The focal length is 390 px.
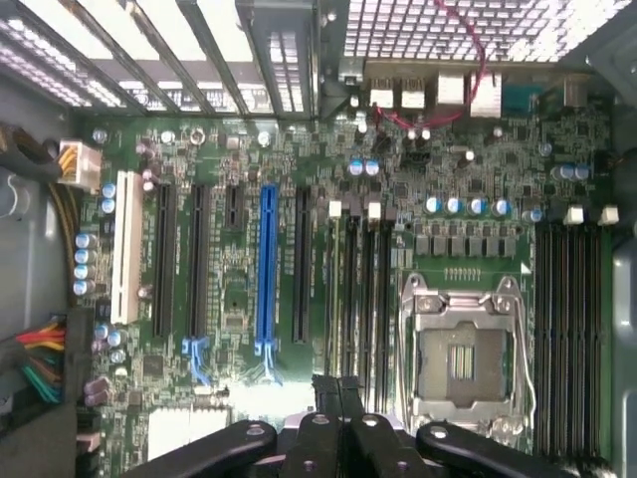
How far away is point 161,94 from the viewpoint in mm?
208

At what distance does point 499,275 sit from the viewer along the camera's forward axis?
0.764 feet

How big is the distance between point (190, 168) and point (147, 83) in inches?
2.16

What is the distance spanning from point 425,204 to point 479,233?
0.123 ft

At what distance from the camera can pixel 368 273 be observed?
0.232 metres

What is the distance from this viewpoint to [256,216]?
0.235m

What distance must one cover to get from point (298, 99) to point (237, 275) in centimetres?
10.6

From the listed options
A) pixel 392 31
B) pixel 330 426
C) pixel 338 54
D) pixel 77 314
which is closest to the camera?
pixel 330 426

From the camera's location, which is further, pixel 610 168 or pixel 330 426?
pixel 610 168

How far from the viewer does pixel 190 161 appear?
0.775 feet

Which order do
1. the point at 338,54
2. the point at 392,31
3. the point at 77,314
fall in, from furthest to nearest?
the point at 77,314, the point at 338,54, the point at 392,31

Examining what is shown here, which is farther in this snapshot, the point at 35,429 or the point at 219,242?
the point at 219,242

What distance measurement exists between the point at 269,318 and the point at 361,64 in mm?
148

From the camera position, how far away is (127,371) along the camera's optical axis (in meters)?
0.231

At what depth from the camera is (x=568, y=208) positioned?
0.722ft

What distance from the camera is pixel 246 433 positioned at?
9.0 cm

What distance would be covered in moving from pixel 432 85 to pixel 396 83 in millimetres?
20

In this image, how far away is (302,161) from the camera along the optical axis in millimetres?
236

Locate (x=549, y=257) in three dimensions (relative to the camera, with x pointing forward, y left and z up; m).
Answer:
(0.231, -0.138, -0.008)

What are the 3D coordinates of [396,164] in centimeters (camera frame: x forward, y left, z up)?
(23.6, -4.8, 4.7)

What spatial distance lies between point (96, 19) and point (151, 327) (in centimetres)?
16.1

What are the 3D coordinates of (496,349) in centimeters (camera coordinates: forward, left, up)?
(22.9, -10.5, -6.2)
